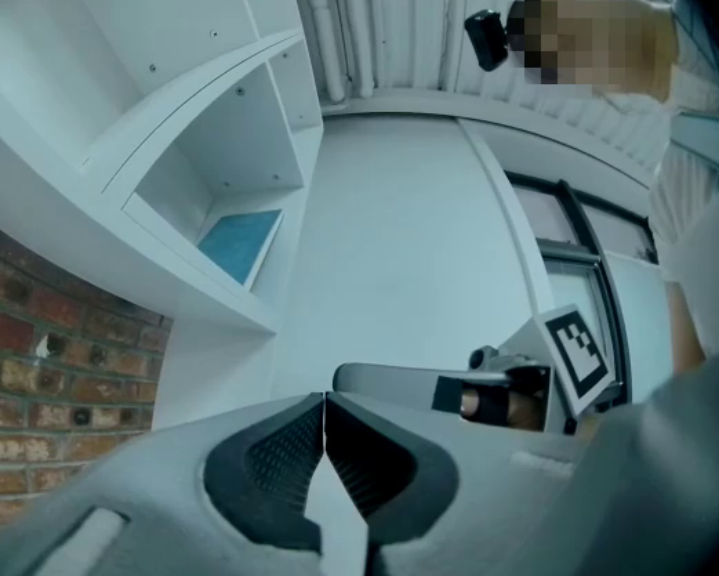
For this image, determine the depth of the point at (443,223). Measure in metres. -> 0.81
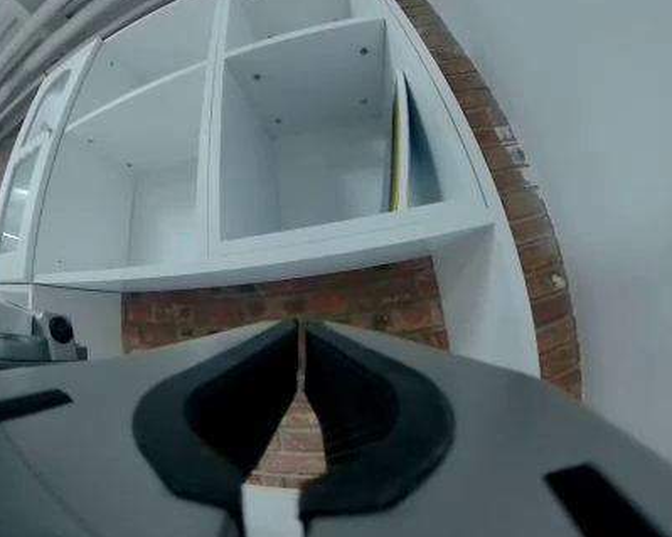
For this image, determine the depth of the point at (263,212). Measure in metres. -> 0.41
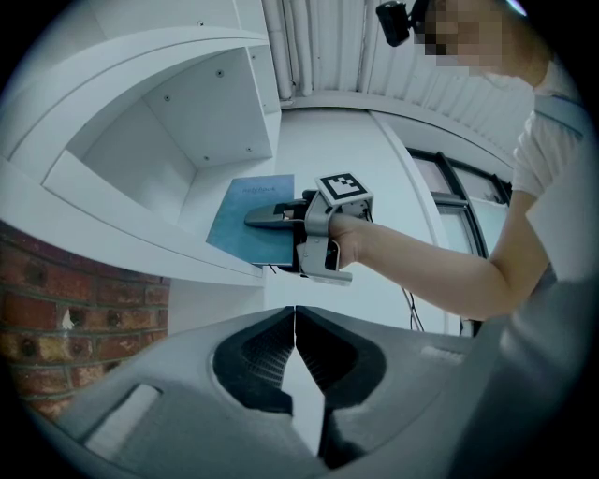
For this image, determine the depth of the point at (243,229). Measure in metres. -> 0.22
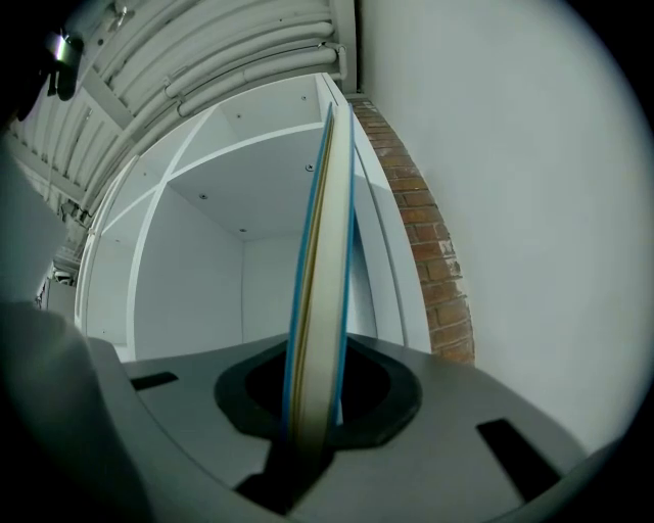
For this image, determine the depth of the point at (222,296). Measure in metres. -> 0.28
